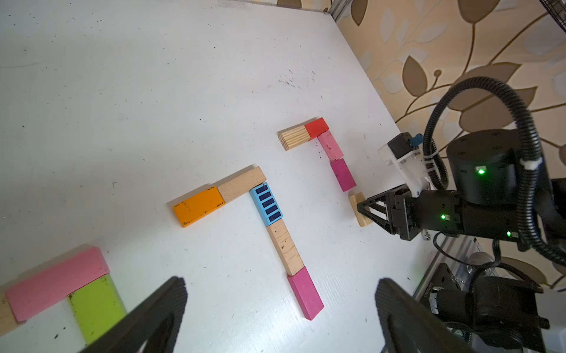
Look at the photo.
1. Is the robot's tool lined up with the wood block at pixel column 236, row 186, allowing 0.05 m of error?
No
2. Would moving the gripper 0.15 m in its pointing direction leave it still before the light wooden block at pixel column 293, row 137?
Yes
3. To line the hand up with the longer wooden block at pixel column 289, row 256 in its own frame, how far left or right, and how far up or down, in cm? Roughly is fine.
Right by 1 cm, down by 14 cm
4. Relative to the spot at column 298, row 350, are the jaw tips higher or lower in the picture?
Higher
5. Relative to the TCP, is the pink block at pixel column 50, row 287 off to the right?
No
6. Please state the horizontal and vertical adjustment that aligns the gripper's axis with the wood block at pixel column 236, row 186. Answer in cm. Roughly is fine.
Left by 7 cm, down by 6 cm
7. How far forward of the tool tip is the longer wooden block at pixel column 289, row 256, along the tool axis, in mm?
About 144 mm
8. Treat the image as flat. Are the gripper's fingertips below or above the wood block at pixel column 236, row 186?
Below
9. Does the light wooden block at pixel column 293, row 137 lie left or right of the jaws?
Right
